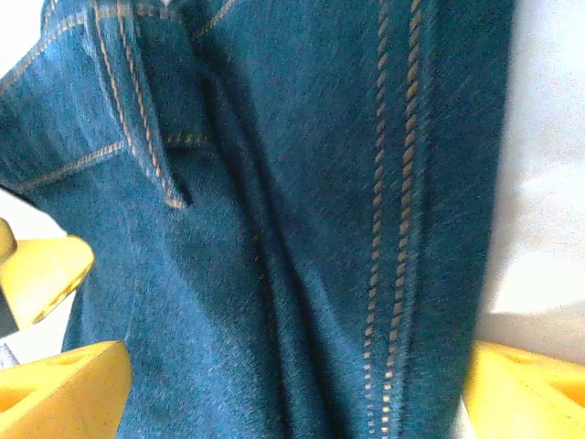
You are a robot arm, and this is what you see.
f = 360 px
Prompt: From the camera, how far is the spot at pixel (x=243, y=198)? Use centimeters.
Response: 11.7 cm

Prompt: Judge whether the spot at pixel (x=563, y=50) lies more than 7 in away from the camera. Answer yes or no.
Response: no

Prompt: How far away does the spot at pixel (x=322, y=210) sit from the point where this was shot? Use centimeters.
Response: 10.1 cm

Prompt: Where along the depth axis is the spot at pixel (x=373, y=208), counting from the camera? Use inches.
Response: 3.6 in

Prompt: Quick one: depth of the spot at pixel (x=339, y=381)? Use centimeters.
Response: 10.5 cm

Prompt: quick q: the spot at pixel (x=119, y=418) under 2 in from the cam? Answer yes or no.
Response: no

